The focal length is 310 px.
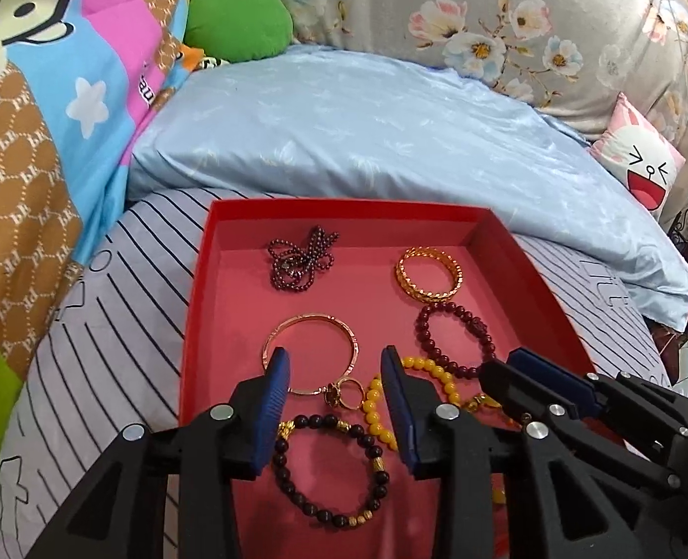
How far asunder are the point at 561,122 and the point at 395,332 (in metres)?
1.177

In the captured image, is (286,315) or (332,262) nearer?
(286,315)

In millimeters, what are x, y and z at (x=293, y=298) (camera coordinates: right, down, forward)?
(-35, 14, 214)

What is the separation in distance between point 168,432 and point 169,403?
3.81 inches

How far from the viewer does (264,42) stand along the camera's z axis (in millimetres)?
626

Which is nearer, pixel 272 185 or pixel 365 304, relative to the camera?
pixel 365 304

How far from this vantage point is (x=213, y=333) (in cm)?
18.3

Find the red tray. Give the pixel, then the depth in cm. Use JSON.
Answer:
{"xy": [194, 298], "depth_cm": 14.5}

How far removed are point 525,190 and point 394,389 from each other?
37.4 centimetres

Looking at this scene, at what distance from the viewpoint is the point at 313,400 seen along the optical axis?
0.167 meters

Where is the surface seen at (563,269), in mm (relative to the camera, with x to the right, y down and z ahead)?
(263, -11, 299)

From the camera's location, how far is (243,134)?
0.300 meters

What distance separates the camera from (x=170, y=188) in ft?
0.945

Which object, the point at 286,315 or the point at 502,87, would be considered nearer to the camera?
the point at 286,315

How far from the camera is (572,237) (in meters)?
0.324

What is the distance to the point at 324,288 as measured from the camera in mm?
224

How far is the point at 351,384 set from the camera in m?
0.178

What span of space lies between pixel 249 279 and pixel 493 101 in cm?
91.9

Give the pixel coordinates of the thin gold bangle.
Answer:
(308, 354)

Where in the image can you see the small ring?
(345, 396)
